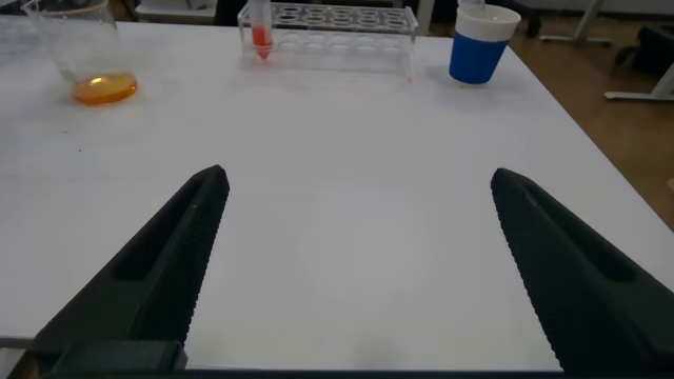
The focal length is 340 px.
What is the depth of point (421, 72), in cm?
51.3
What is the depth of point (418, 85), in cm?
47.9
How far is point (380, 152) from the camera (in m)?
0.367
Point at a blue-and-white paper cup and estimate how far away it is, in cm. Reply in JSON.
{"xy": [486, 26], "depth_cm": 41.5}
